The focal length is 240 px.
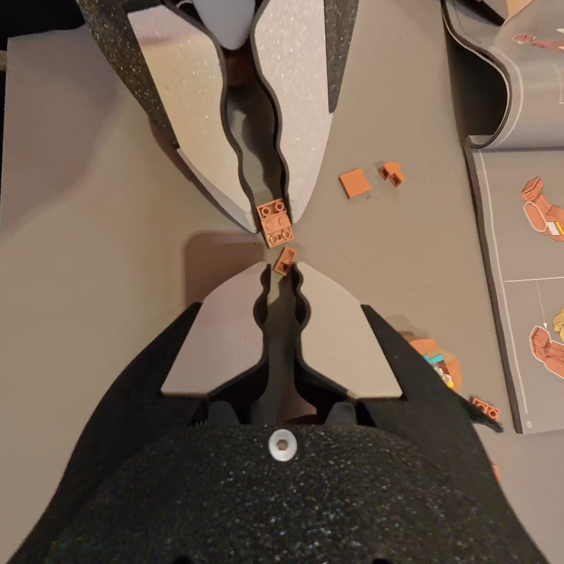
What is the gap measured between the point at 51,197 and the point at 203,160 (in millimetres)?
108

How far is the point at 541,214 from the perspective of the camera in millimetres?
163

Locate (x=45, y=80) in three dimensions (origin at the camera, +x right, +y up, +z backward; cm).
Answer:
(-15.0, 12.8, -15.0)

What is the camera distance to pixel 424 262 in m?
0.156

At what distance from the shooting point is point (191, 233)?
0.147 metres

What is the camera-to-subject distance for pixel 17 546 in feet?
0.392

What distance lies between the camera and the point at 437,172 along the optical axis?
0.165 metres

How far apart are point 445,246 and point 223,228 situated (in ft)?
0.483

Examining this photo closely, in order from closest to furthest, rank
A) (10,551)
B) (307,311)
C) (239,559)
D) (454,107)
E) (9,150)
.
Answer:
(239,559) < (307,311) < (10,551) < (9,150) < (454,107)

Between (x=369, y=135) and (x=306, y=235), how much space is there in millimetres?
85

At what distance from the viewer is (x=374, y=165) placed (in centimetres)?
16.2

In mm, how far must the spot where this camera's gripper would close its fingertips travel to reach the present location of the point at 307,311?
56

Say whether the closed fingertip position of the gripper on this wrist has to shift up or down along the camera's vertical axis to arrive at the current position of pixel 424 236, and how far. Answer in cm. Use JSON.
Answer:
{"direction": "up", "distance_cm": 2.1}

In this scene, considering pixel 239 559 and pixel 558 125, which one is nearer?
pixel 239 559

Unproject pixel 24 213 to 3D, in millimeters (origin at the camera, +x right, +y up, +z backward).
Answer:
(-152, 40, -139)

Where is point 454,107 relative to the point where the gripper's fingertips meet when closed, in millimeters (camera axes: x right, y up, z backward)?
(126, 117, -28)

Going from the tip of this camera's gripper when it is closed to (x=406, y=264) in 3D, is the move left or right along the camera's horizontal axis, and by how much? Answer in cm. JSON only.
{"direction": "right", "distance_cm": 8.2}

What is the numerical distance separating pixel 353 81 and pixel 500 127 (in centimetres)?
9.8

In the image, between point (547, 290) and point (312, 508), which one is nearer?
point (312, 508)

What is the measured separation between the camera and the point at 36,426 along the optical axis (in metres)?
0.127

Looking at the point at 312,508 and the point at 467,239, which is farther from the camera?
the point at 467,239

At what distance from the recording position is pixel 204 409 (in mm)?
62

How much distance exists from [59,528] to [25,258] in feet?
0.509

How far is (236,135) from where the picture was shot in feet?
0.513

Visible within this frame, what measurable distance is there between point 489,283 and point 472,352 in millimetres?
47

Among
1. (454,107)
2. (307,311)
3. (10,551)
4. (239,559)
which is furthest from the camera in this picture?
(454,107)

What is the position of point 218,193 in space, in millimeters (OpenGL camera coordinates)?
(-32, 45, -119)
